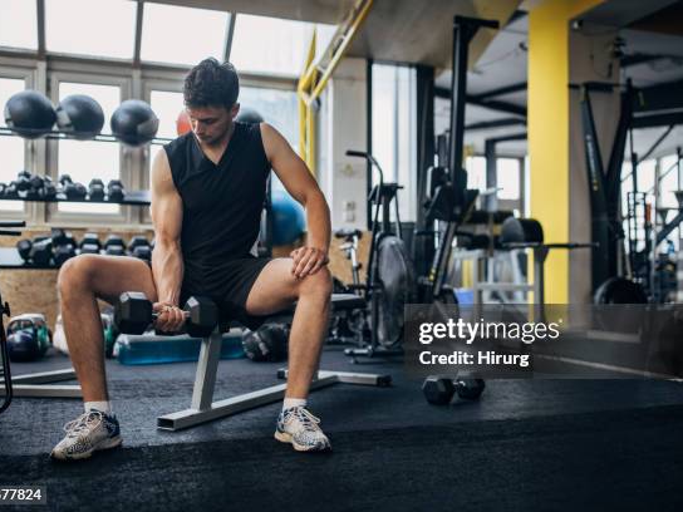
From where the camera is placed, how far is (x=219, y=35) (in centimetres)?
612

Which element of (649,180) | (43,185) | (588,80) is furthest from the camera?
(649,180)

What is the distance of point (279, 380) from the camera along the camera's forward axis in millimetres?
2917

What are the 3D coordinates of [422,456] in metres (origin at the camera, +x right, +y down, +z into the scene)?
(0.20, 0.49, 1.61)

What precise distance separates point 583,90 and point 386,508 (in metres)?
4.51

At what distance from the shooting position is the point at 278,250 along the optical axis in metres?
5.68

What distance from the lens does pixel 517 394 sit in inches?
98.3

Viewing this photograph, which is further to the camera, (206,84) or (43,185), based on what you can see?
(43,185)

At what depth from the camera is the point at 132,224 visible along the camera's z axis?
19.0ft

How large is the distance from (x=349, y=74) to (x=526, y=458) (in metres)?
4.68

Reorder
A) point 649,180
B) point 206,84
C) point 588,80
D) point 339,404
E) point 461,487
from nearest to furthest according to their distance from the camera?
point 461,487 → point 206,84 → point 339,404 → point 588,80 → point 649,180

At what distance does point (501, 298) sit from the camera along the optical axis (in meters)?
7.28

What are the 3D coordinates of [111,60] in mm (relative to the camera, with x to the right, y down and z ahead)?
(-2078, -1761, 5843)

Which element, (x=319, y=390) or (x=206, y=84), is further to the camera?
(x=319, y=390)

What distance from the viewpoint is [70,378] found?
9.60 ft

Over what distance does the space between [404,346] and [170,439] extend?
213 cm

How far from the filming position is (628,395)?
2.51 metres

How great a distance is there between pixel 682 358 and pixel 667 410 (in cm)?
83

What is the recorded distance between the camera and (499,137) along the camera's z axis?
38.1ft

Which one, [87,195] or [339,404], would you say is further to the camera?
[87,195]

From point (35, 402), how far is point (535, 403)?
1817 millimetres

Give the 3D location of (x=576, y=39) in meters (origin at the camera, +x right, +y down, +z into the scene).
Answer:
(1.87, -1.72, 5.19)

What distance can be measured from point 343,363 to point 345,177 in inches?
97.1
